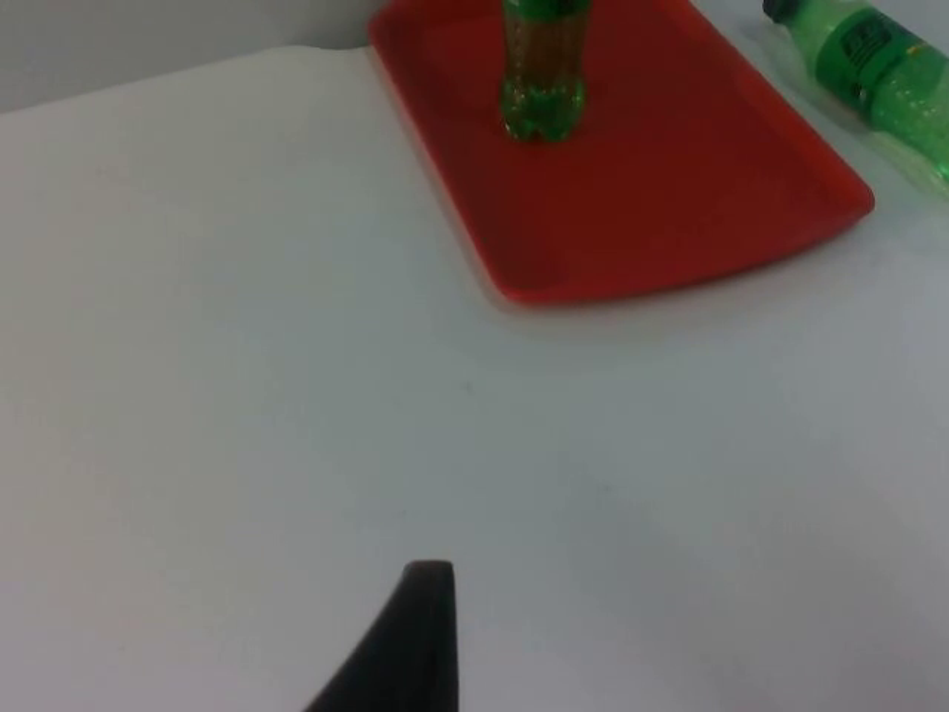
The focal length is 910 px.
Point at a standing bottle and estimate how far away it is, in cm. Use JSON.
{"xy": [541, 74], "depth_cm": 60.4}
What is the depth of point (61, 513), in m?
0.453
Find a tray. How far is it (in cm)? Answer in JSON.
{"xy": [668, 208], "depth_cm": 59.6}
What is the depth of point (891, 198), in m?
0.608
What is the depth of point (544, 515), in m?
0.452
